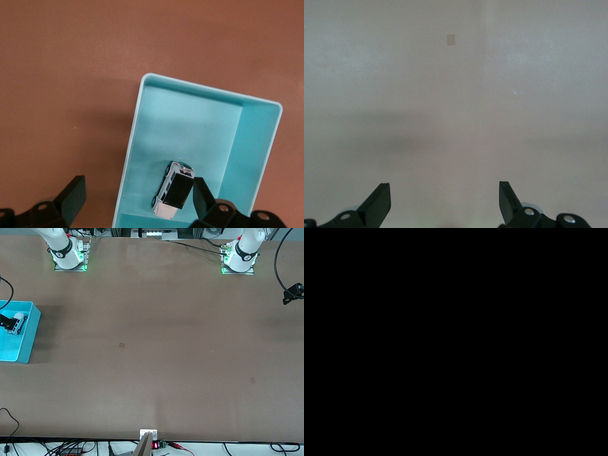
tool tip to the cyan bin @ (190, 123)	25.1 cm.
lateral gap to the white jeep toy @ (174, 190)	Right by 5.4 cm.
estimated depth of the white jeep toy @ (174, 190)	35.6 cm.
